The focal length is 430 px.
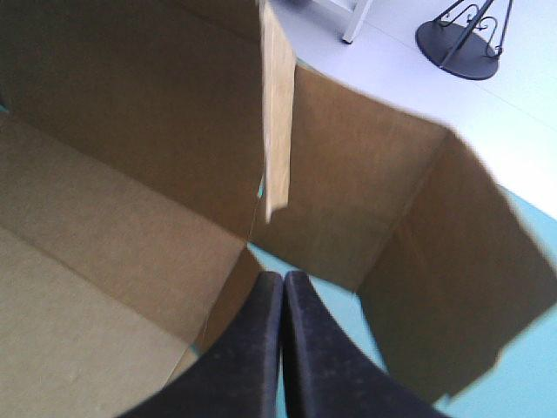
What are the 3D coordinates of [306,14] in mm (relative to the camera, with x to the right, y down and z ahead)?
(154, -922, 2286)

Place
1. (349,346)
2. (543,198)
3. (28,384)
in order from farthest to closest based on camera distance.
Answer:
(543,198) → (28,384) → (349,346)

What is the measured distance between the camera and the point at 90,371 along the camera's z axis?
1.311ft

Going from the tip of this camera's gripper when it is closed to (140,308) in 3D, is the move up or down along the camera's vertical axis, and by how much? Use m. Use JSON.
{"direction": "down", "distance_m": 0.088}

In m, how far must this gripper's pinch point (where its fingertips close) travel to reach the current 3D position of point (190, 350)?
0.339

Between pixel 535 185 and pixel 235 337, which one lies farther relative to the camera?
pixel 535 185

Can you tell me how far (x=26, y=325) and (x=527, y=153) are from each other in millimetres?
2189

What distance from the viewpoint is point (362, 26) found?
92.08 inches

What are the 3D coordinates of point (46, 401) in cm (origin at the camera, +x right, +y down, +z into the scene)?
(-20.1, 18.5, 37.8)

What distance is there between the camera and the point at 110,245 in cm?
45.1

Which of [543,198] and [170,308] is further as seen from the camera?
[543,198]

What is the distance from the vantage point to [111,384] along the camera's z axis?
0.398m

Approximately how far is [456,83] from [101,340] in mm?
2243

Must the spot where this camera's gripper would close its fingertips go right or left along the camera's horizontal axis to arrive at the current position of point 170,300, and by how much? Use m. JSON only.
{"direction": "left", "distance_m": 0.111}

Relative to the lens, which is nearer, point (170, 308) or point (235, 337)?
point (235, 337)

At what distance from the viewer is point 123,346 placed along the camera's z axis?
415mm

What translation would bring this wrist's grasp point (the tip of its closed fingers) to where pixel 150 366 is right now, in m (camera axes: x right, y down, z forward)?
(-0.122, 0.138, 0.292)

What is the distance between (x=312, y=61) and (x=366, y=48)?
1.160 feet

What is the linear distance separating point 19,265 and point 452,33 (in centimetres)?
259.7

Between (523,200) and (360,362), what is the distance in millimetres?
700

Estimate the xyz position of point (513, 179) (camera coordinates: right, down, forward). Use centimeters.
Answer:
(104.2, -4.0, 192.0)

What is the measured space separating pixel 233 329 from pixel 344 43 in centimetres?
229.8

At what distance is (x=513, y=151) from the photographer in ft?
6.672

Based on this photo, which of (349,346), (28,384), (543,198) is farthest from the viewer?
(543,198)

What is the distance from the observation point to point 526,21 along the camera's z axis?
2.817 m

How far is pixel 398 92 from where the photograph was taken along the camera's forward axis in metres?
2.093

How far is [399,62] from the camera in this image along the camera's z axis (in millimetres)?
2237
